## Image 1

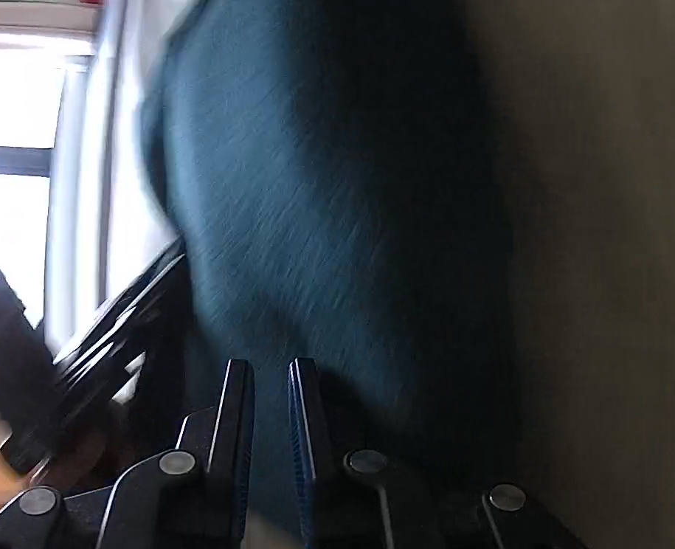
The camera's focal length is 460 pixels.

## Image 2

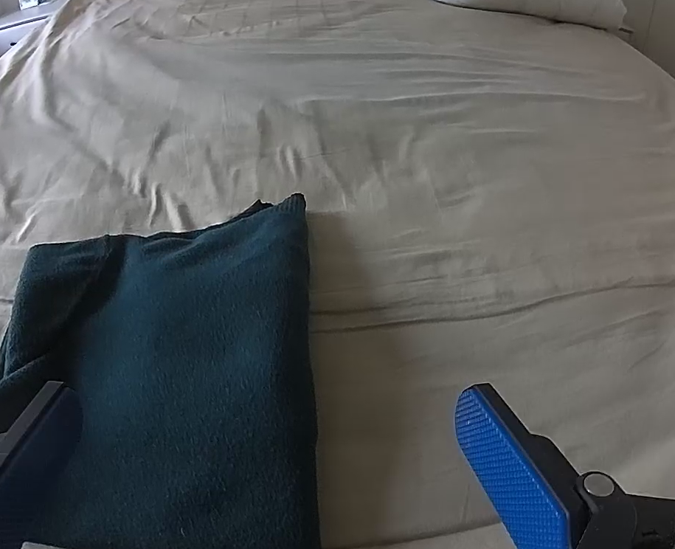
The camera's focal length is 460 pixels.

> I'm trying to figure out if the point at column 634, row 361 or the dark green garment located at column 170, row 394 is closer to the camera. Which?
The dark green garment located at column 170, row 394
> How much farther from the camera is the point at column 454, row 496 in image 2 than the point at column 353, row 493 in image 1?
0.21 m
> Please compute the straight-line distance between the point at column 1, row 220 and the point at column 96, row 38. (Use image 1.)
1.21 m
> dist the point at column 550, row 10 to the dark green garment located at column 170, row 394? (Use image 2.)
1.41 m
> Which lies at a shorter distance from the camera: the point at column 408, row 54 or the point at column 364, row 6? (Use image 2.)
The point at column 408, row 54
